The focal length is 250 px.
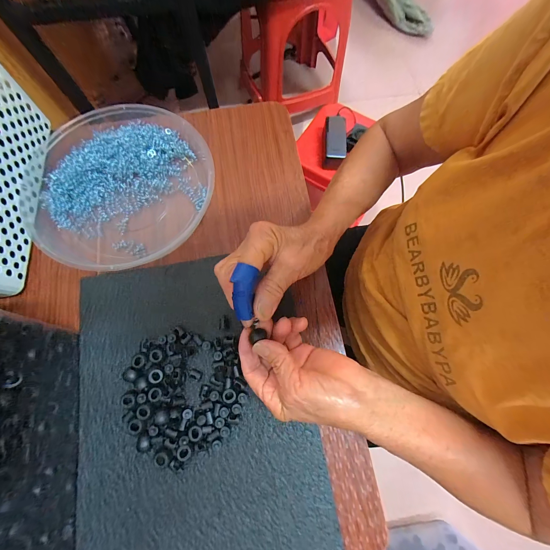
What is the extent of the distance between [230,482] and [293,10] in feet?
3.344

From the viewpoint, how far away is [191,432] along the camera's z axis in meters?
0.254

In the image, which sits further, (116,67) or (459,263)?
(116,67)

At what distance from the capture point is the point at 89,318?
0.294 metres

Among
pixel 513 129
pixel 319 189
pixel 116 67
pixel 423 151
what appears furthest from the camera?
pixel 116 67

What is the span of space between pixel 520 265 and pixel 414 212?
11.1 centimetres

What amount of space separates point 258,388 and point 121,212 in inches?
11.32

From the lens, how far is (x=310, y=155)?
26.83 inches

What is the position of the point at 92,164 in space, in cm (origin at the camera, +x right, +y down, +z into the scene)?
(-24.3, -14.7, 33.6)

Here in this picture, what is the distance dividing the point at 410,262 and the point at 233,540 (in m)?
0.325

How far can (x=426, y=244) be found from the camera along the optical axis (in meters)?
0.252

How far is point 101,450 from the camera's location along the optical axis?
25.9 centimetres

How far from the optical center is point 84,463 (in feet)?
0.847

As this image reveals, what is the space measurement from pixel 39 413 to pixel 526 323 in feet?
1.317

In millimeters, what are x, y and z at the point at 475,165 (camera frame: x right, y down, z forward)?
(160, -88, 202)

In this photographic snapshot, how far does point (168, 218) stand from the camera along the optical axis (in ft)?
1.109

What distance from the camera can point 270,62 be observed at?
82.1 cm

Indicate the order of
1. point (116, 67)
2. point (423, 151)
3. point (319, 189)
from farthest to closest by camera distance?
1. point (116, 67)
2. point (319, 189)
3. point (423, 151)

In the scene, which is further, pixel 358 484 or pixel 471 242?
pixel 358 484

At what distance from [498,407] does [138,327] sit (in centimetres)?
35.1

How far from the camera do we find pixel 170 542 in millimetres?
239

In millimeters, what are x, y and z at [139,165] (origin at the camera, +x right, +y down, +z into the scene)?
(-185, -150, 345)

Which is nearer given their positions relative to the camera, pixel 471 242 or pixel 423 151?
pixel 471 242
